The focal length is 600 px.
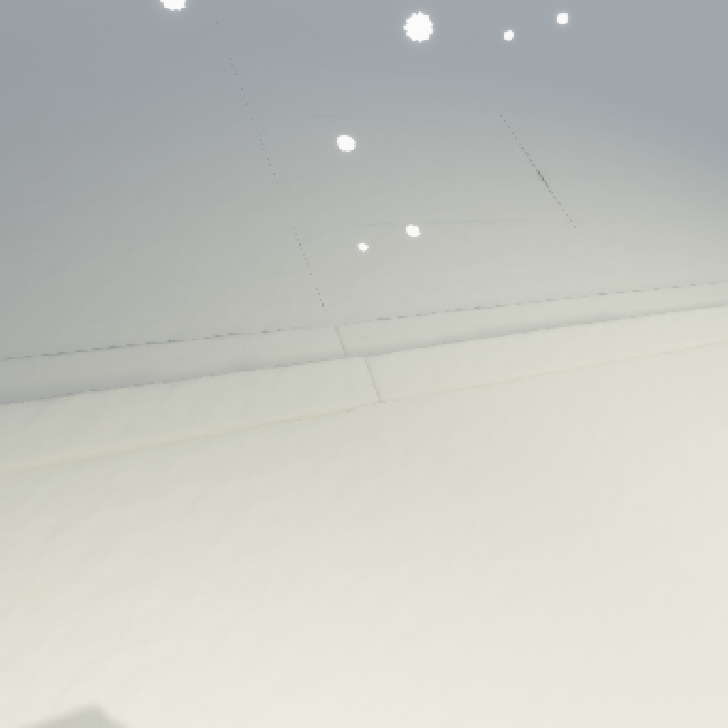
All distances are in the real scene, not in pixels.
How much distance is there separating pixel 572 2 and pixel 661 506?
8.61 metres

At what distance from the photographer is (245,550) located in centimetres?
308

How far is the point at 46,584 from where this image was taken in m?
2.72

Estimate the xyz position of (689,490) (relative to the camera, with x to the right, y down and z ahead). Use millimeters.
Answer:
(2270, 866, 4321)

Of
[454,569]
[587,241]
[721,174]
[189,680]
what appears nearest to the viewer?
[189,680]

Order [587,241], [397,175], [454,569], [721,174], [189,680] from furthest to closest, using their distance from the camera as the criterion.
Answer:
[721,174], [587,241], [397,175], [454,569], [189,680]

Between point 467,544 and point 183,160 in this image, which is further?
point 183,160

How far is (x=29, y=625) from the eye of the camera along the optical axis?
8.58 ft

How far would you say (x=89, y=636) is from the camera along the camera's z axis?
105 inches

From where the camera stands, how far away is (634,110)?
7965mm

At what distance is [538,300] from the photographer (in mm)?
5267

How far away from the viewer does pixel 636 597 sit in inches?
147

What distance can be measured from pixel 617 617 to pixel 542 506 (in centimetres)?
71

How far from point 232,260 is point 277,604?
2.40 m

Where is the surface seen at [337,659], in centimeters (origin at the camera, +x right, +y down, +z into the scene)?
(-13, 140, 297)

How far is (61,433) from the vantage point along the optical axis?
3.02 m

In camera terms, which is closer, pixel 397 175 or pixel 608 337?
pixel 608 337

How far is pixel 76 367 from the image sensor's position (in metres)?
3.45

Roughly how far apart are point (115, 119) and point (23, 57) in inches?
37.2

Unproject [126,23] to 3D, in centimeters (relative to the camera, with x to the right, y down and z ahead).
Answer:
(-220, -317, 535)

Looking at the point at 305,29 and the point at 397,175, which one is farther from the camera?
the point at 305,29

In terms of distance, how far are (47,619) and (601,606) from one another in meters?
2.91

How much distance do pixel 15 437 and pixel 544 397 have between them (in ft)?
10.8
